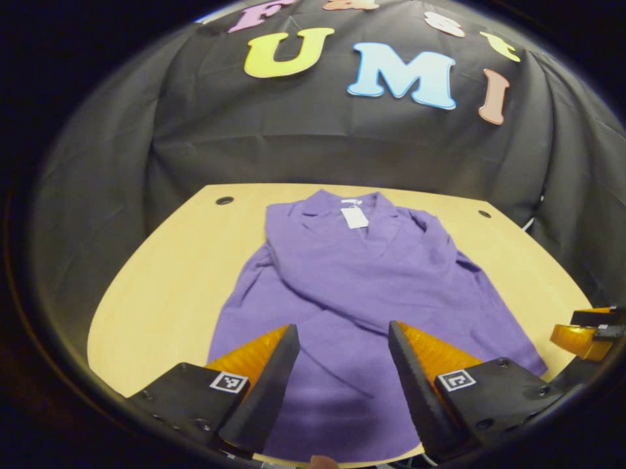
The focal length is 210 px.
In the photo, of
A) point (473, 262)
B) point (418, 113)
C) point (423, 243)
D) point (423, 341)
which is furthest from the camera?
point (418, 113)

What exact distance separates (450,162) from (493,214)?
305 mm

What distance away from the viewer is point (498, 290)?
0.28 m

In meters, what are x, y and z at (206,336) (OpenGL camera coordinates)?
(-0.162, -0.163, -0.240)

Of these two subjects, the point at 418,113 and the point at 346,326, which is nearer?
the point at 346,326

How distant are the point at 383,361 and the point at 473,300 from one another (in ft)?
0.67

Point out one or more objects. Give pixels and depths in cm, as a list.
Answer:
- light wooden table (168, 280): 33.0 cm
- small white tag (355, 218): 53.3 cm
- purple ribbed knit garment (370, 286): 29.6 cm

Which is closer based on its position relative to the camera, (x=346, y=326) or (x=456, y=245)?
(x=346, y=326)

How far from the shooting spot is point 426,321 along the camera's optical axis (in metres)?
0.23

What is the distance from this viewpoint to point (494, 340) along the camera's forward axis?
19.1 centimetres

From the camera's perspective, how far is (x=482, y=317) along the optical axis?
0.23 meters

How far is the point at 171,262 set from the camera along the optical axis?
0.37m

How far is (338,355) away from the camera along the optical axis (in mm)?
214

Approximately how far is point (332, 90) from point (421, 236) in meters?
0.66

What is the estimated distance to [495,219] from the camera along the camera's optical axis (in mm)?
566

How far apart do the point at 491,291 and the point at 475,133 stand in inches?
27.96

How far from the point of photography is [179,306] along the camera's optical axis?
11.09 inches

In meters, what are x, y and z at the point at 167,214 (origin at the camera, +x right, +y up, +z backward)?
(-0.880, 0.138, -1.026)
